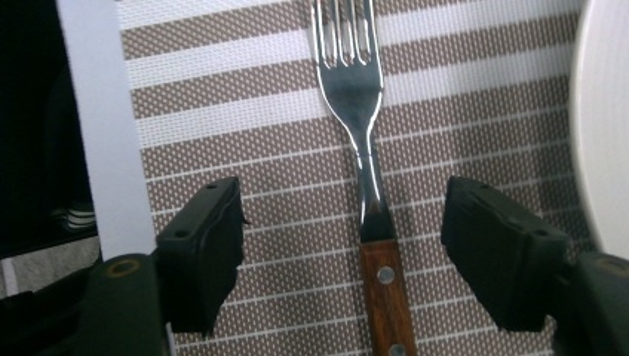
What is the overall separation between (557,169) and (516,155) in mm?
16

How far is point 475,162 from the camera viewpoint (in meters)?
0.123

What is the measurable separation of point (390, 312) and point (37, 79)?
0.748 ft

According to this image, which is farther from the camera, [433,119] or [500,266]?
[433,119]

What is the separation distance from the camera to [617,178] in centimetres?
9.0

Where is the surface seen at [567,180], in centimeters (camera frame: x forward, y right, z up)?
(12.3, 9.7, -0.1)

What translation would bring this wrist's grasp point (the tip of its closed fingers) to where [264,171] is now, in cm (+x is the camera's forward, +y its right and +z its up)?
(0.9, -2.7, 0.9)

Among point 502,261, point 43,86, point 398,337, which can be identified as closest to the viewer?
point 502,261

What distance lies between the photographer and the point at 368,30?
0.396 ft

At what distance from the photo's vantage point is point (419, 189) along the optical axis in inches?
4.83

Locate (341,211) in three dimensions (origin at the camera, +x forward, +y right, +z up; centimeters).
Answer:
(12.2, 1.1, -1.3)

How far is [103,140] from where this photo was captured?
122 millimetres

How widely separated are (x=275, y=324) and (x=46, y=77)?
0.196 metres

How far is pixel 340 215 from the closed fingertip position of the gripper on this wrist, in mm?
13

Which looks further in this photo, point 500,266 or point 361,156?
point 361,156

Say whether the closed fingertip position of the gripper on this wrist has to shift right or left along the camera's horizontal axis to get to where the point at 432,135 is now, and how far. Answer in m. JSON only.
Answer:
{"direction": "right", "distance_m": 0.036}

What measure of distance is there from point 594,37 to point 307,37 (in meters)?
0.087

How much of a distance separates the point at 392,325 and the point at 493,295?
47mm

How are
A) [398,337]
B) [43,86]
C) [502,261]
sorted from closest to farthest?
[502,261] < [398,337] < [43,86]

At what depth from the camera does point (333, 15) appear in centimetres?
12.1

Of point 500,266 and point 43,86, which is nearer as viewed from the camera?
point 500,266

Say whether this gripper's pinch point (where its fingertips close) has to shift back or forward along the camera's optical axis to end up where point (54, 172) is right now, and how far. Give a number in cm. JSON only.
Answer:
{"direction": "forward", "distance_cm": 9.5}

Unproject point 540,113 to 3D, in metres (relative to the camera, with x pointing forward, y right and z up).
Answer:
(0.123, 0.087, 0.025)

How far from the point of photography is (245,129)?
121 mm

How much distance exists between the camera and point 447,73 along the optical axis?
0.123 m

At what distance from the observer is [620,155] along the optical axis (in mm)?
91

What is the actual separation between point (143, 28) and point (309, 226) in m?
0.097
